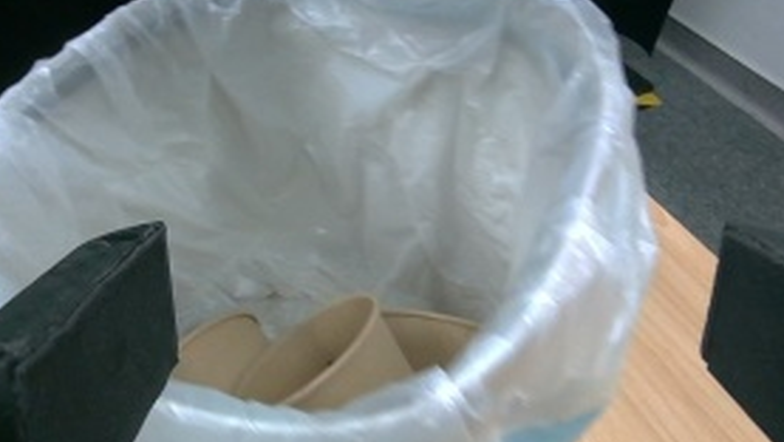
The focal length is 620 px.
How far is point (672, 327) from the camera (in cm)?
42.0
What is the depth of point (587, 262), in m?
0.16
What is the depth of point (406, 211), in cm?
32.9
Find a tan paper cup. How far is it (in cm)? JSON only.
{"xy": [227, 344], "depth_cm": 30.8}
